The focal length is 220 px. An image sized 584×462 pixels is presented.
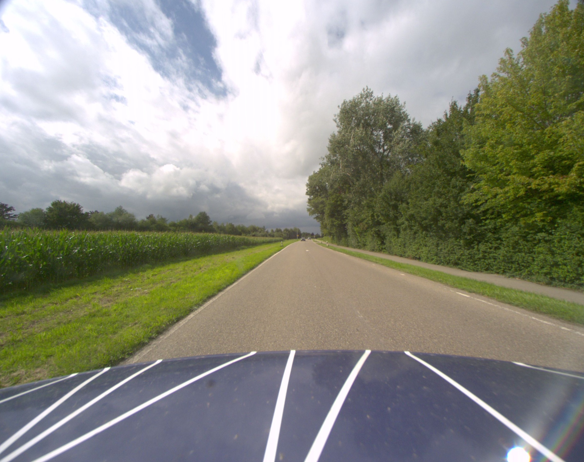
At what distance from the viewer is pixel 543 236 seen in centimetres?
861

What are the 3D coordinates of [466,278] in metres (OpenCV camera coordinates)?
(8.05, 2.17, 10.11)

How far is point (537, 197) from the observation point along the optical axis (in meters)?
9.37

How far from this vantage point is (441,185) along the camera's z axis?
1268cm

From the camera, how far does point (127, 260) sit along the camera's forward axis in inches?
460

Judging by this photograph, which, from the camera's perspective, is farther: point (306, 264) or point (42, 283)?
point (306, 264)

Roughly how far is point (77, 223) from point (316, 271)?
8101 cm

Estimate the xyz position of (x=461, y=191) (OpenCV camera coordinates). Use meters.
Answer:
(9.73, -2.26, 12.78)

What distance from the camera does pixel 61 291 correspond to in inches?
294

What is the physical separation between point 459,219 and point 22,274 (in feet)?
62.8

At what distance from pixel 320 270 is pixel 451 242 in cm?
883

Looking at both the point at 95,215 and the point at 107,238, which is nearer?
the point at 107,238

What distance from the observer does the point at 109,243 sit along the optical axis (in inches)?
415

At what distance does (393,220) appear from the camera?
879 inches

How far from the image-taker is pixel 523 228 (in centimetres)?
921

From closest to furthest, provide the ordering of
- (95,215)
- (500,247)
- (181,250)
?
1. (500,247)
2. (181,250)
3. (95,215)

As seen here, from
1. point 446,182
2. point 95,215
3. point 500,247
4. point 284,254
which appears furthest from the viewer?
point 95,215

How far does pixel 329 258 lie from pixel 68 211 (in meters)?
76.4

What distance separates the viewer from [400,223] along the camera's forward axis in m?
18.9

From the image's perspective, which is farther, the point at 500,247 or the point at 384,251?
the point at 384,251

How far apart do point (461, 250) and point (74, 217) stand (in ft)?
279

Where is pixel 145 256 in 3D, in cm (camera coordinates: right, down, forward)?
(-859, 150, 1306)

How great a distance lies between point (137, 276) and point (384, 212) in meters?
19.7
